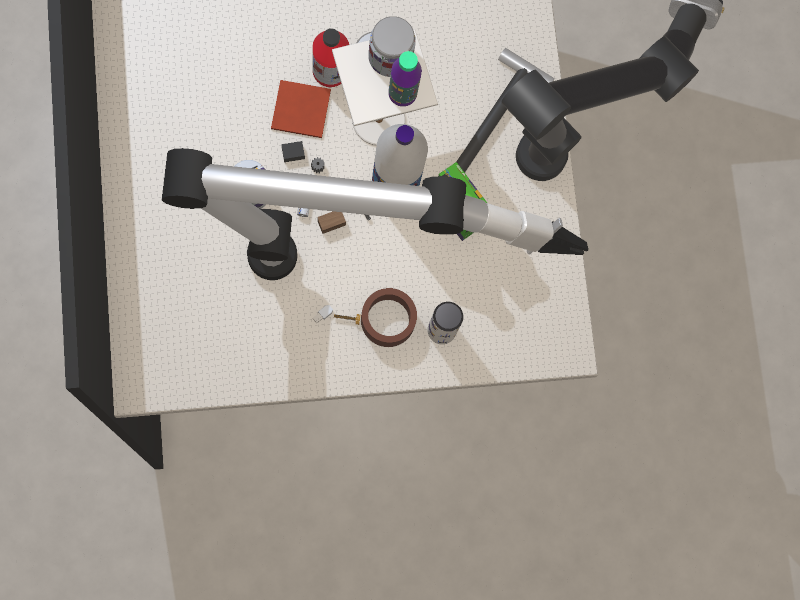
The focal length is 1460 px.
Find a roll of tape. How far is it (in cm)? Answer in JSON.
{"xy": [401, 300], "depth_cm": 263.0}
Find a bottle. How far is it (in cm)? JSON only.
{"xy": [405, 79], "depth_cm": 238.3}
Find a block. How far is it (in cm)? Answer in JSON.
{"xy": [293, 151], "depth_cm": 268.7}
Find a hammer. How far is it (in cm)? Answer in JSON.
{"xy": [497, 108], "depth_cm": 272.4}
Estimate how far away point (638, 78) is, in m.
2.310
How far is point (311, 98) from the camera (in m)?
2.725
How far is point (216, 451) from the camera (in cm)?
345.5
